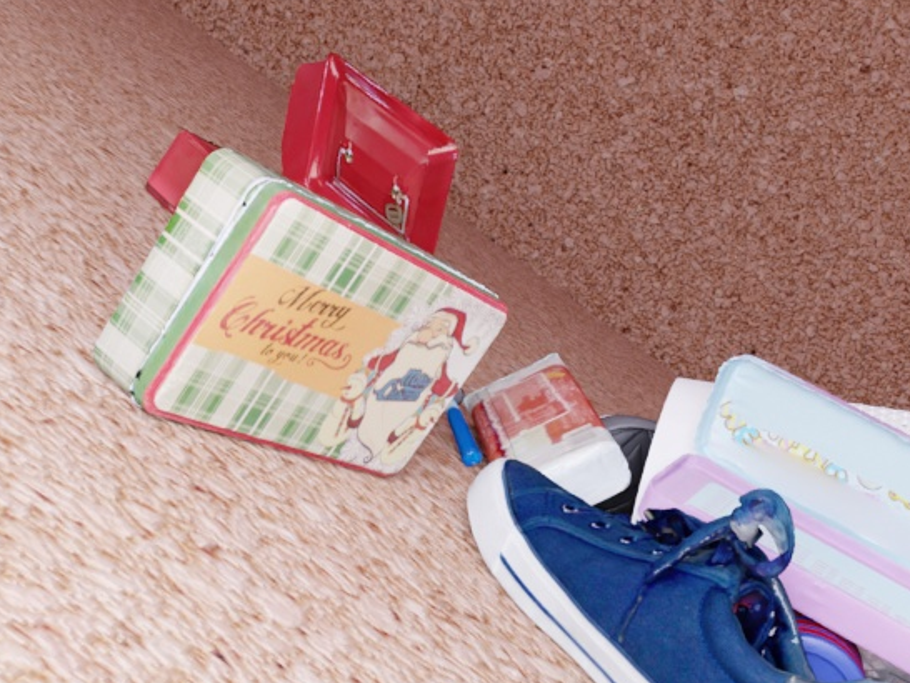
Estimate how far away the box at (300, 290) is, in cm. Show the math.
Edges: (146, 256), (442, 416)
True size ≈ 15.8 cm
Size in pixels = sqrt((442 - 146)^2 + (416 - 256)^2) = 336 px
Focal length ≈ 1530 px
Depth = focal length * true size / size in pixels = 1530 * 15.8 / 336 = 71.9 cm
